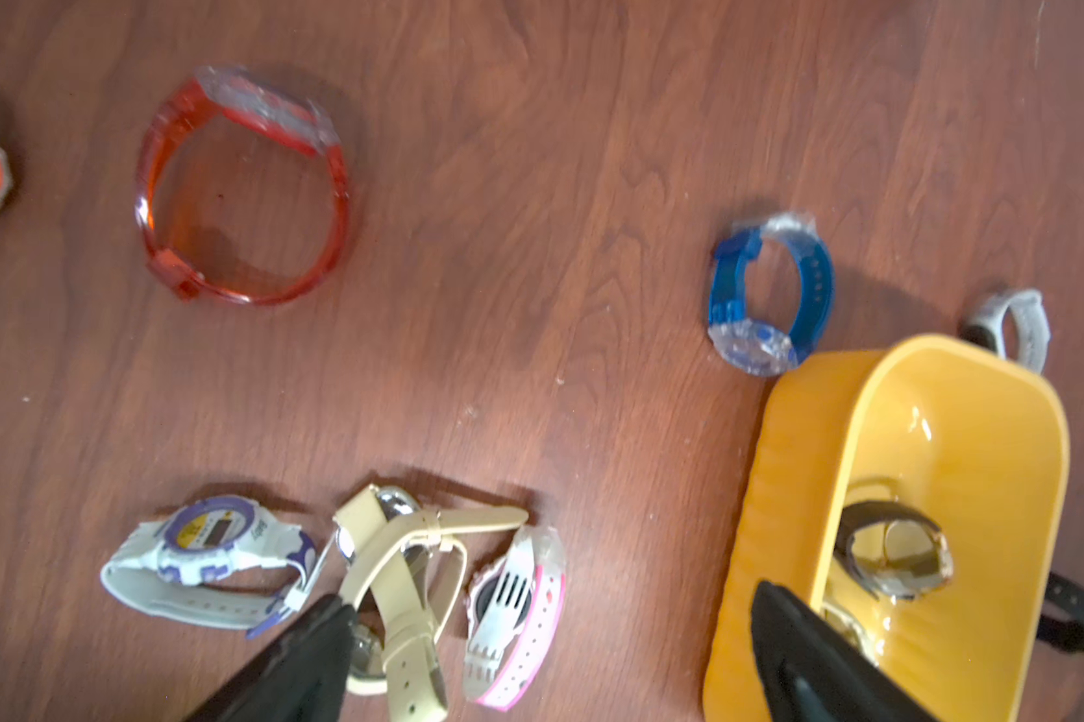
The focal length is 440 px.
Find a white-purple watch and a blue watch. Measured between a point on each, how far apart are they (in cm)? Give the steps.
White-purple watch: pixel (223, 534), depth ≈ 15.7 cm
Blue watch: pixel (764, 351), depth ≈ 21.1 cm
Offset across the image ≈ 22.9 cm
Depth offset = 21.1 - 15.7 = 5.4 cm
Straight-line distance = √(offset across the image² + depth offset²) = √(22.9² + 5.4²) = 23.5 cm
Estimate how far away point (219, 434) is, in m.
0.17
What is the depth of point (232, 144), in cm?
16.8
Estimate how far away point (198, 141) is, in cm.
16.5
